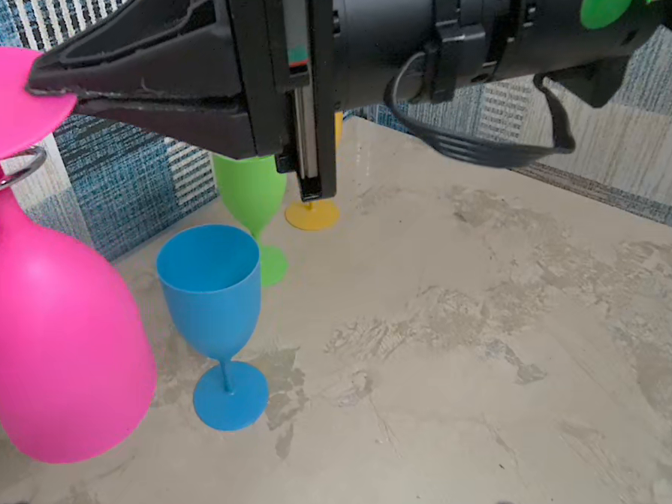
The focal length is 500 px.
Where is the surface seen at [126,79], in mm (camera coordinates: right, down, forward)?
(-67, -51, 150)

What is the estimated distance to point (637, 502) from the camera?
442mm

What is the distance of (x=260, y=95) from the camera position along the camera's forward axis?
0.152m

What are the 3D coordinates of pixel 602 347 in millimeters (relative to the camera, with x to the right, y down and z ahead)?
(259, 89, 558)

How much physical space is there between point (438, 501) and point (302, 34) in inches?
15.38

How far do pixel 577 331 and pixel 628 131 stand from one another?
0.312 meters

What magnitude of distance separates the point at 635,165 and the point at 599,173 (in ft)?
0.147

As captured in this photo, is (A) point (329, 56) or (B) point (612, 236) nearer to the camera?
(A) point (329, 56)

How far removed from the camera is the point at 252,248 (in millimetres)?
407

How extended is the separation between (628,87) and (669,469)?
0.452 metres

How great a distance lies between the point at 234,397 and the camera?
0.488 metres

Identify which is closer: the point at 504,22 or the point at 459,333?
the point at 504,22

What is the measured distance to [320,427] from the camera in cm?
47.4

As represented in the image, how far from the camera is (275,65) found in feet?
0.476

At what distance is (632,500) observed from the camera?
44.3cm

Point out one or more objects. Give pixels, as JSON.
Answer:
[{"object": "pink wine glass", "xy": [63, 348]}, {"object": "green glass", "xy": [254, 190]}, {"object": "blue glass", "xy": [213, 284]}]

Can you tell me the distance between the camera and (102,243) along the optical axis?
0.649m

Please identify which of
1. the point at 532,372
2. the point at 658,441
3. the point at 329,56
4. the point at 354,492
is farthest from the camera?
the point at 532,372
